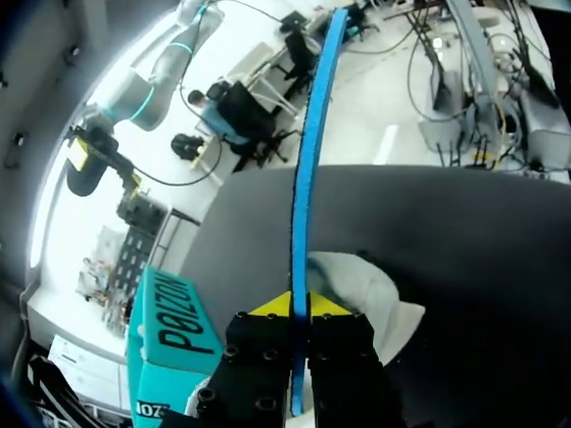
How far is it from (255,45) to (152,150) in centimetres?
236.6

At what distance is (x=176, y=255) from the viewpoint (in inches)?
108.60

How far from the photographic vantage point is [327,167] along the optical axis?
1.225 ft

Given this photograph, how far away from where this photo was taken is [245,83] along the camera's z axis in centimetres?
270.1

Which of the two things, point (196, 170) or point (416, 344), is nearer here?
point (416, 344)

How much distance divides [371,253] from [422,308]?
91 mm

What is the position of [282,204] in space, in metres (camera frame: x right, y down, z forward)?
(-0.006, -0.018, 0.421)

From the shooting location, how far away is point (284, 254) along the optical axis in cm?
34.4

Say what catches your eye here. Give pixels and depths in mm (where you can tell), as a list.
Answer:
- sneaker [368, 287]
- insole [307, 163]: 74 mm

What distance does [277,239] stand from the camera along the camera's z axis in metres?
0.38

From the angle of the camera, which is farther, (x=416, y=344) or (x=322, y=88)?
(x=416, y=344)

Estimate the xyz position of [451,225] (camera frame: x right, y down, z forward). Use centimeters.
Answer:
(16.5, 1.2, 16.8)

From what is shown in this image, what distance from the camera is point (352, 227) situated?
269 mm

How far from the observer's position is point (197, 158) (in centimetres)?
229.9

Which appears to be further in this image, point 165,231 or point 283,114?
point 283,114

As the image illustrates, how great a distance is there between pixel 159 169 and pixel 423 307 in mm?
3044

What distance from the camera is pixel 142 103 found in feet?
1.21

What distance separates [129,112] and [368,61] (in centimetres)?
278.9
